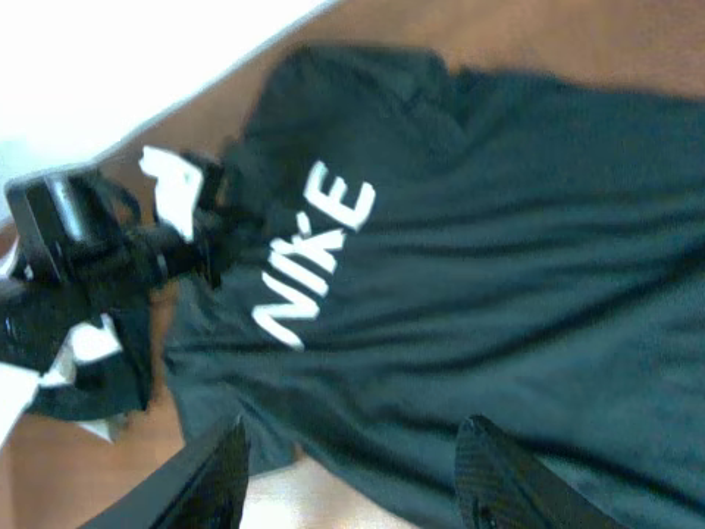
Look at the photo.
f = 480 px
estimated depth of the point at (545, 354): 40.8 centimetres
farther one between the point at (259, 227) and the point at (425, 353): the point at (259, 227)
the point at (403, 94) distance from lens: 49.5 centimetres
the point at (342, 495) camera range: 51.0 centimetres
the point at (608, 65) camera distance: 39.2 centimetres
